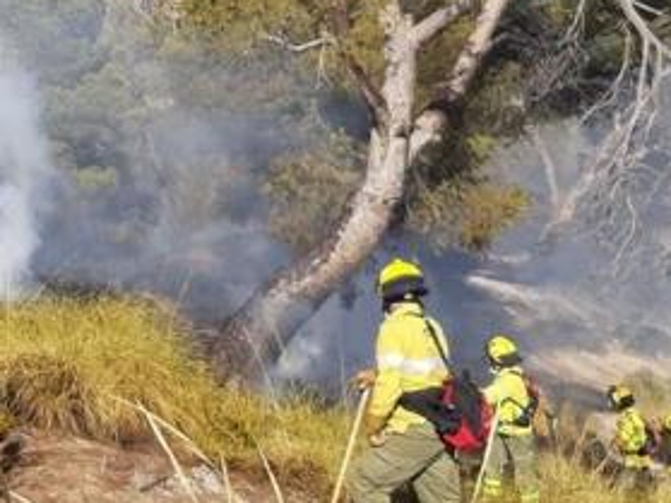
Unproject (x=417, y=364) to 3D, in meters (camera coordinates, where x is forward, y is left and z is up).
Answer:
(4.91, -0.37, -0.51)

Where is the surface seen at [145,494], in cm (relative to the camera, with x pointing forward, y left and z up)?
(499, 89, -114)

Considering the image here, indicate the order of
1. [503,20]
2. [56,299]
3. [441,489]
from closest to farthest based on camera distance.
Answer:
1. [441,489]
2. [56,299]
3. [503,20]

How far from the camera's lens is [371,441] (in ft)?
16.2

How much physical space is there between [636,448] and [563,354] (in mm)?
14959

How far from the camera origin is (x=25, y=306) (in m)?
6.82

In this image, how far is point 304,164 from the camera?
19661 millimetres

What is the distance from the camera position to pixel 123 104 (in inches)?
1193

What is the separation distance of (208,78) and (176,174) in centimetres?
327

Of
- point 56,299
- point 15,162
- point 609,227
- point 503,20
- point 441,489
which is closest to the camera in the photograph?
point 441,489

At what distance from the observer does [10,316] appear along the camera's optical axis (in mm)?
6410

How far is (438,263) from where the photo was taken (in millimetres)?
27512

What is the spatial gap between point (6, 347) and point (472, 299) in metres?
21.7

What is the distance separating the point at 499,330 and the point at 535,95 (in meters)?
14.8

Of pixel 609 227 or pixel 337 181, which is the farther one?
pixel 337 181

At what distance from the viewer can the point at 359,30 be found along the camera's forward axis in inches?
367

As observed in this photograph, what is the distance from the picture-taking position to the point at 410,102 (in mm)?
9765

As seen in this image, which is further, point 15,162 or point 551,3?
point 15,162

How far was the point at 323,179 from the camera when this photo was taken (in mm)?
19334

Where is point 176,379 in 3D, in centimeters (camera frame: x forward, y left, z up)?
(622, 93, -75)

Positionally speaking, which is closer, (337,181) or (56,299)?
(56,299)

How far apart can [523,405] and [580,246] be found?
27.1 m

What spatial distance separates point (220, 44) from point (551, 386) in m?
12.4
